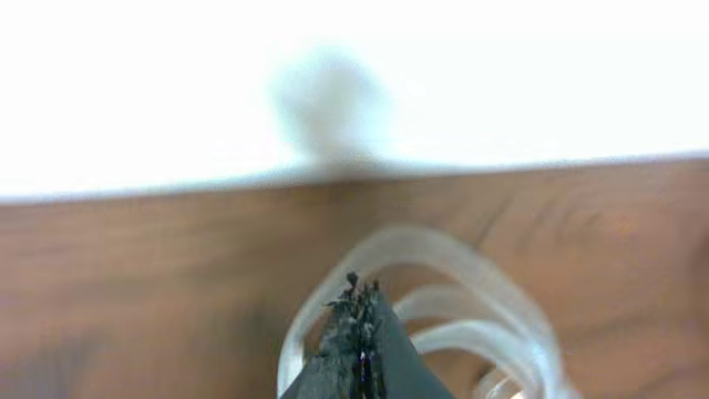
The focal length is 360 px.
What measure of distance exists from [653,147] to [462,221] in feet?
0.588

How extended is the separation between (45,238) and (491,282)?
21.4cm

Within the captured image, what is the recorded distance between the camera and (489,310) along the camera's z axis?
0.189 meters

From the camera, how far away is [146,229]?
16.3cm

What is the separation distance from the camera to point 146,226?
16.4 centimetres

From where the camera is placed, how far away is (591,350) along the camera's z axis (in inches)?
7.60

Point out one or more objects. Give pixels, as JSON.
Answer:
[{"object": "white cable", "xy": [486, 289]}]

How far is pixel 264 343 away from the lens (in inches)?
6.04

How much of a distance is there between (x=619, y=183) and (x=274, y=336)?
0.896 feet

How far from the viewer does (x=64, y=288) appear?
0.472 feet

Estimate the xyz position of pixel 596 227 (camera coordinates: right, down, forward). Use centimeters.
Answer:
(16.6, 2.0, 24.1)

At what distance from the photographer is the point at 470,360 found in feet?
0.568

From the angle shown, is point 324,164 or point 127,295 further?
point 324,164

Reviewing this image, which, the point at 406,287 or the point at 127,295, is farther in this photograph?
the point at 406,287

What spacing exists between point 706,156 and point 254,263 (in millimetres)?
382

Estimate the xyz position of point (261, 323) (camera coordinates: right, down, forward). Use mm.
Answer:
(-39, 55, 157)

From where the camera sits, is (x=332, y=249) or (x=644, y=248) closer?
(x=332, y=249)

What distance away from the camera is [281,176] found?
189 millimetres
